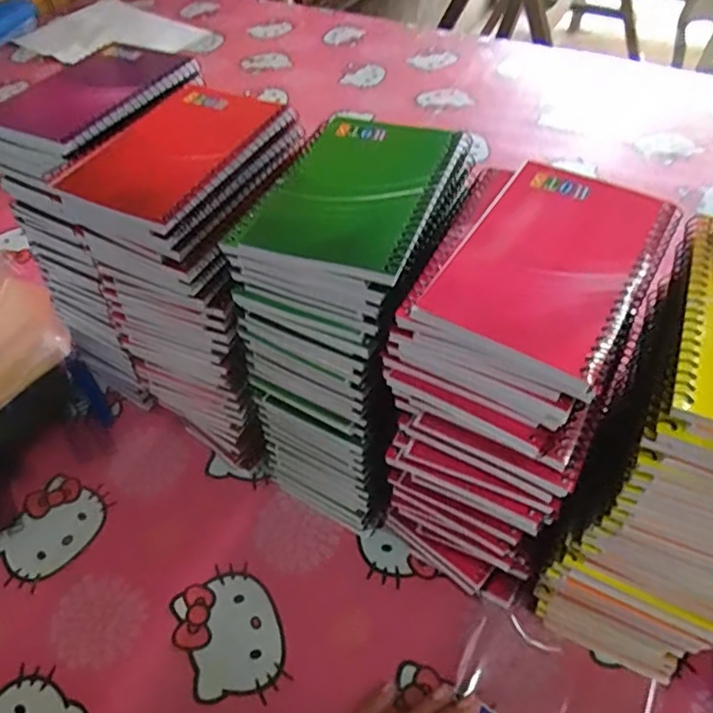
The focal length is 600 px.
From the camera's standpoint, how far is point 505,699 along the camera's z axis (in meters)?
0.385

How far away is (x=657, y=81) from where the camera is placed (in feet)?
3.037

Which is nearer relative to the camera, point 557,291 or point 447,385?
point 557,291

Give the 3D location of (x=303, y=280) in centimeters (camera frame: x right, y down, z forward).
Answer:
(-2.6, -3.8, 29.8)

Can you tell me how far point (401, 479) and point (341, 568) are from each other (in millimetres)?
107

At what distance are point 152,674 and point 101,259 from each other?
280 mm

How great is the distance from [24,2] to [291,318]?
116.1 centimetres

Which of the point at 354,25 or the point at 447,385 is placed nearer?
the point at 447,385

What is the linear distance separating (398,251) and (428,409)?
82mm

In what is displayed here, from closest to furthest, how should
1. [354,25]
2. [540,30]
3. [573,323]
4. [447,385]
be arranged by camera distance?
[573,323] → [447,385] → [354,25] → [540,30]

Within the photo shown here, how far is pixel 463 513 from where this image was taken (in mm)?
375

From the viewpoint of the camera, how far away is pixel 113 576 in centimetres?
45.0

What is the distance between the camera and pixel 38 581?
449 millimetres

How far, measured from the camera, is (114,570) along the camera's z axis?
45.3 cm

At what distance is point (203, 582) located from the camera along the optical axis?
0.445 metres

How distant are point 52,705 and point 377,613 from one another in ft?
0.738

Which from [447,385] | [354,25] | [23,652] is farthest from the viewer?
[354,25]

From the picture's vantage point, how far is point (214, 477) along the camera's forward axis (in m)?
0.503

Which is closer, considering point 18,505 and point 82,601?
point 82,601

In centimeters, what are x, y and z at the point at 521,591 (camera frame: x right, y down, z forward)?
(11.7, 16.7, 42.6)

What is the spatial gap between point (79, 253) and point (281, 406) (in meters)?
0.193

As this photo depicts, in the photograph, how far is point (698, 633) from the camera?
12.87 inches

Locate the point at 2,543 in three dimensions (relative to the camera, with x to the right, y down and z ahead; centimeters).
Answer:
(-27.5, 14.6, 46.7)
